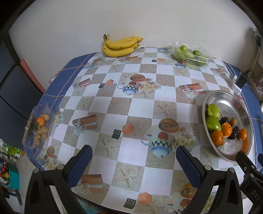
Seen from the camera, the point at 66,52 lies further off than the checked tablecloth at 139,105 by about 25.7 cm.
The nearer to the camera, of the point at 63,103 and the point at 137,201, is the point at 137,201.
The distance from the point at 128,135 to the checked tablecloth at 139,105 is 9.5 cm.
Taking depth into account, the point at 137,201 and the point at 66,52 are 94.4 cm apart.
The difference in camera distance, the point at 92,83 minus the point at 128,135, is 12.3 cm.
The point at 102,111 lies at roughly 29.9 cm from the camera.
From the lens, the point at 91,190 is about 18.4 cm away.
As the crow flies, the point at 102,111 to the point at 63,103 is 21.3 cm.
